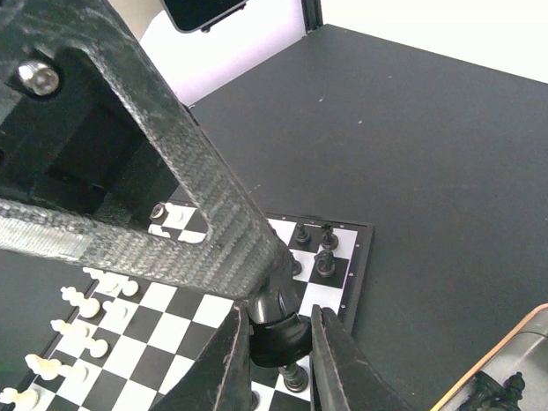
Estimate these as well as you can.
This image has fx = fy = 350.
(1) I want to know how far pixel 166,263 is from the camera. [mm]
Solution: 72
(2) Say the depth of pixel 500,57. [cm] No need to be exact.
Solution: 50
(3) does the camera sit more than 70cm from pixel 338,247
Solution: no
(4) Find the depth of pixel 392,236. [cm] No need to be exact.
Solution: 35
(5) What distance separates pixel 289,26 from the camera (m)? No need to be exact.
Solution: 0.74
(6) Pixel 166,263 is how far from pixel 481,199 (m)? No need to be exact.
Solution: 0.37
